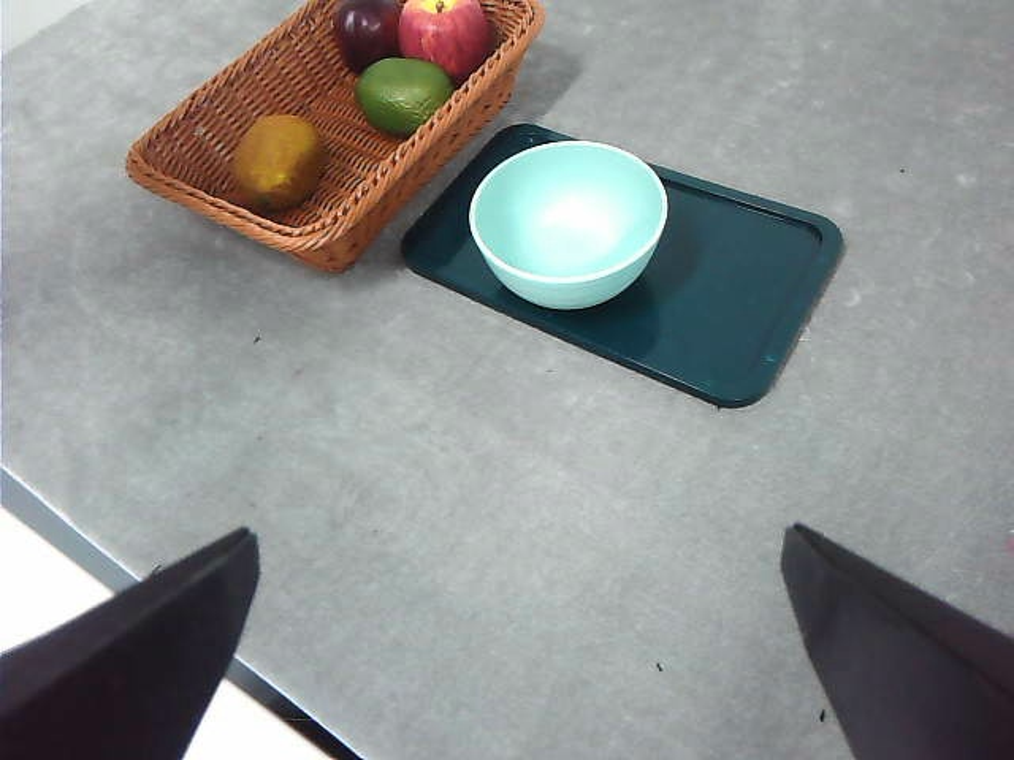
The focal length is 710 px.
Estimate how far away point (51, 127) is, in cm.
62.9
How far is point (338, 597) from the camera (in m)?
0.375
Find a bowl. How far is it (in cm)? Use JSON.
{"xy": [569, 220], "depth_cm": 48.1}
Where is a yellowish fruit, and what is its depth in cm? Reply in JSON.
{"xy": [282, 160], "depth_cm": 49.1}
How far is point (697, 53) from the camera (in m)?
0.597
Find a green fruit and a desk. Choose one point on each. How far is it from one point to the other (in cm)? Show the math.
Green fruit: at (403, 94), depth ≈ 51.6 cm
Desk: at (523, 474), depth ≈ 40.3 cm
Gap in the image plane ≈ 27.3 cm
Depth gap = 51.6 − 40.3 = 11.3 cm
Straight-line distance = √(gap in the image plane² + depth gap²) = √(27.3² + 11.3²) = 29.5 cm
